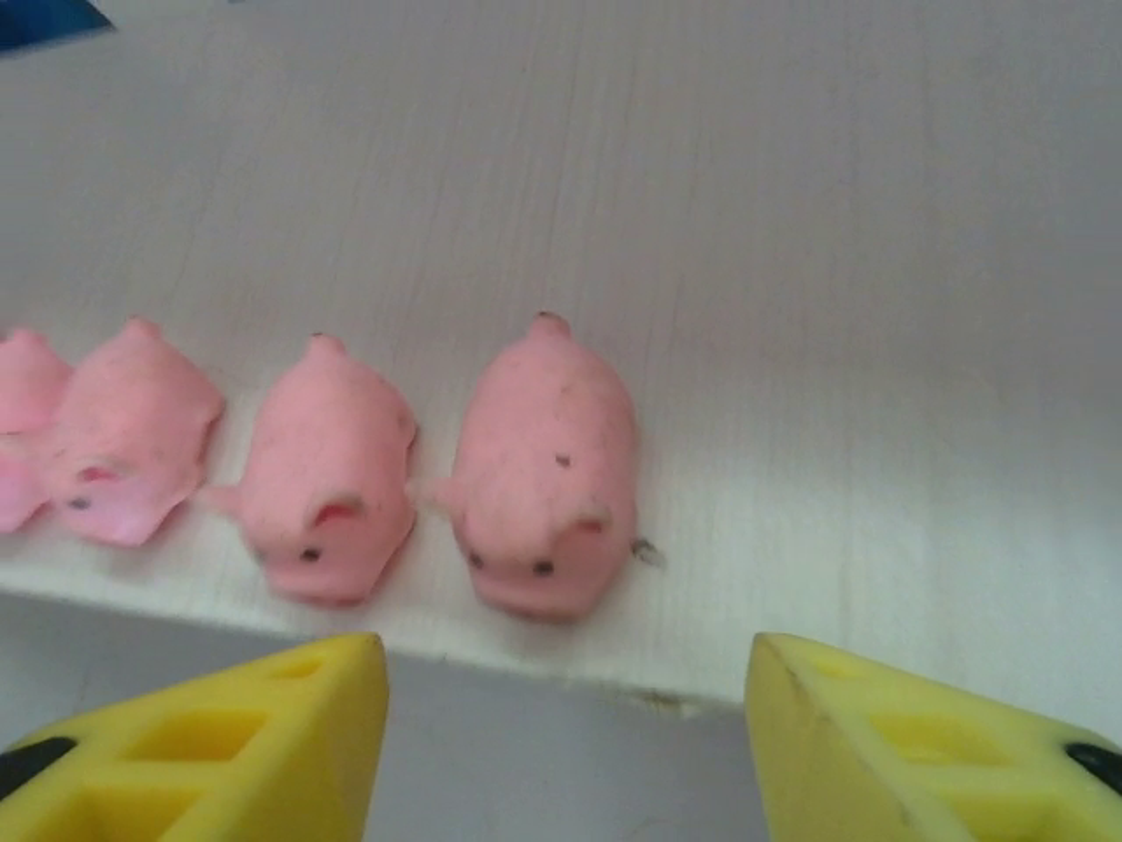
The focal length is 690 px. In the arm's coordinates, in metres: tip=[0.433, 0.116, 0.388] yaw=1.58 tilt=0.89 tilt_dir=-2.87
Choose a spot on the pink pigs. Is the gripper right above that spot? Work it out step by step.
Pink pigs: pixel (542, 463)
Spot straight below the gripper: (610, 673)
Error right in the picture ~ -0.004 m
Error up in the picture ~ 0.029 m
Picture right, in the arm's axes = (cos(yaw), sin(yaw)) = (cos(1.58), sin(1.58)) = (-0.009, 1.000)
Picture up, in the arm's axes = (-sin(yaw), cos(yaw)) = (-1.000, -0.009)
Move = error right * picture right + error up * picture up = -0.004 * (-0.009, 1.000) + 0.029 * (-1.000, -0.009) = (-0.029, -0.004) m
New position = tip + move = (0.433, 0.116) + (-0.029, -0.004) = (0.404, 0.112) m
Length of the move = sqrt((-0.029)**2 + (-0.004)**2) = 0.029 m
Lined up (within 0.02 m)? 0.029 >= 0.02, so no
